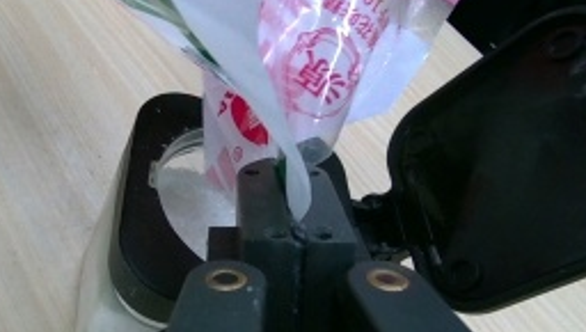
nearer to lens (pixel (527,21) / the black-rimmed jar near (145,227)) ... the black-rimmed jar near (145,227)
